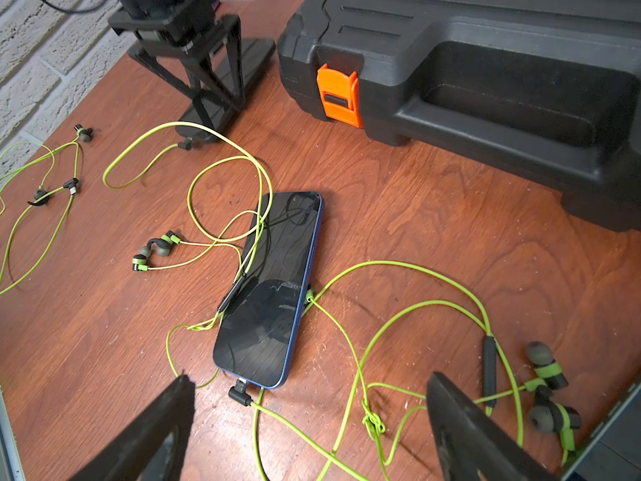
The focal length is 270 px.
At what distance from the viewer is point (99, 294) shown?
278 millimetres

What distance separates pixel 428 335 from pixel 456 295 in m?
0.032

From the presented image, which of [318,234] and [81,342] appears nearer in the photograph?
[318,234]

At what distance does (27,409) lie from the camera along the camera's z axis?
0.257 meters

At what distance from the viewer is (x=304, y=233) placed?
0.713 ft

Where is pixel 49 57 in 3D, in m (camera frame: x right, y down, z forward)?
(-0.442, -0.278, 0.418)

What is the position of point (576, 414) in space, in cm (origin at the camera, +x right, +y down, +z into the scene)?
(13.4, 8.5, 14.9)

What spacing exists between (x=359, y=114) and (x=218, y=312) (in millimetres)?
185

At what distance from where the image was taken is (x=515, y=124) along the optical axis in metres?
0.186

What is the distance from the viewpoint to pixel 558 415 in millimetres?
147

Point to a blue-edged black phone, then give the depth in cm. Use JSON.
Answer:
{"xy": [273, 291], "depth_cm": 21.0}

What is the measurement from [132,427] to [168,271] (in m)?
0.225

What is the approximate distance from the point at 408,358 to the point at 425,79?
0.179 metres

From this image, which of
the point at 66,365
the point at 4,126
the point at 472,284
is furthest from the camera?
the point at 4,126

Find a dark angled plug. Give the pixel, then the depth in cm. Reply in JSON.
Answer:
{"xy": [240, 393], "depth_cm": 19.4}

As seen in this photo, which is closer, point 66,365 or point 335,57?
point 335,57

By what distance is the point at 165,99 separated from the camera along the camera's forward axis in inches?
14.04

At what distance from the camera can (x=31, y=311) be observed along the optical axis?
299 millimetres

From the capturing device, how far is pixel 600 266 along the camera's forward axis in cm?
17.2
